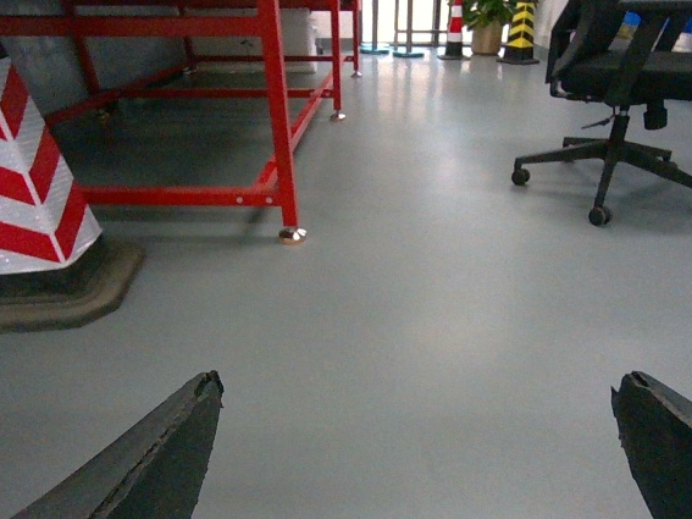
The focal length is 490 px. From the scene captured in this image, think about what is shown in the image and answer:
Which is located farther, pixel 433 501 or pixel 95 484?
pixel 433 501

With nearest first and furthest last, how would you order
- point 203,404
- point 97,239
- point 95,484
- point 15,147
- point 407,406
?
point 95,484
point 203,404
point 407,406
point 15,147
point 97,239

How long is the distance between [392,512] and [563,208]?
1.227m

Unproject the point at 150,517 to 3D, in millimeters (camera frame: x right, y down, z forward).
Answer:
(-31, 41, 78)

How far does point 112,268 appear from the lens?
1236mm

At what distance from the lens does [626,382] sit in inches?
3.70

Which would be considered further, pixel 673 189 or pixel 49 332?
pixel 673 189

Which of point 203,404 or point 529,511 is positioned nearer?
point 203,404

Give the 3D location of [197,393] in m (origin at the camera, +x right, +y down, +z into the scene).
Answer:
(-0.028, 0.025, 0.093)

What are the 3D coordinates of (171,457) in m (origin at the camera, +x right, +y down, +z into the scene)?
(-0.030, 0.034, 0.083)

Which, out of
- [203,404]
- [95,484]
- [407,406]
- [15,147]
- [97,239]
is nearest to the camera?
[95,484]

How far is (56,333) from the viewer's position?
106.2 cm

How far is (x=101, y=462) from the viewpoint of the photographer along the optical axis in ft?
0.250

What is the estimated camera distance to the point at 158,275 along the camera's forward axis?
1261mm

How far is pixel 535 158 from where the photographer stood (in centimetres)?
173.0

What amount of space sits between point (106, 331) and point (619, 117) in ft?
5.430

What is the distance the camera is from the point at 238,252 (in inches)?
53.40

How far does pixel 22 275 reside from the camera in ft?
3.595

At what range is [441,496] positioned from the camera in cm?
70.1

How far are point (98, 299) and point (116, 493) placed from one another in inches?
46.36

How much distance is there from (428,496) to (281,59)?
0.978 m

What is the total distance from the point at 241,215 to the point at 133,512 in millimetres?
1537

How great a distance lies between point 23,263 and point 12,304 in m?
0.101
